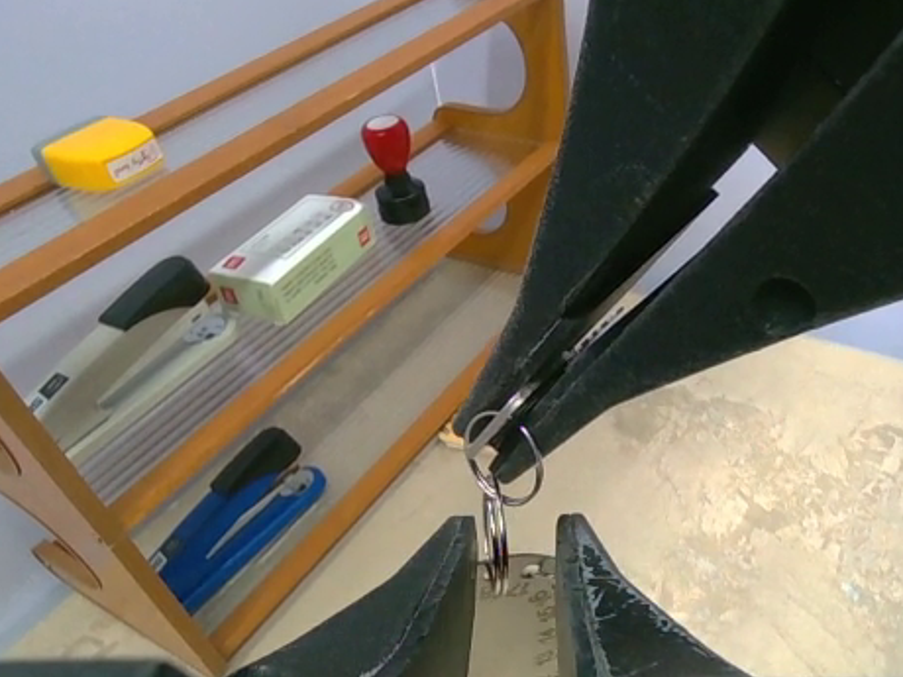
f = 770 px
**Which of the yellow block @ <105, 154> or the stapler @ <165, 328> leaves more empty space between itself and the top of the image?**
The stapler

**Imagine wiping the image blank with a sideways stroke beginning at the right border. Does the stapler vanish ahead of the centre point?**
No

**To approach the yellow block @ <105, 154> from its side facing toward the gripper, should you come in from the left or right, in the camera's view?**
Right

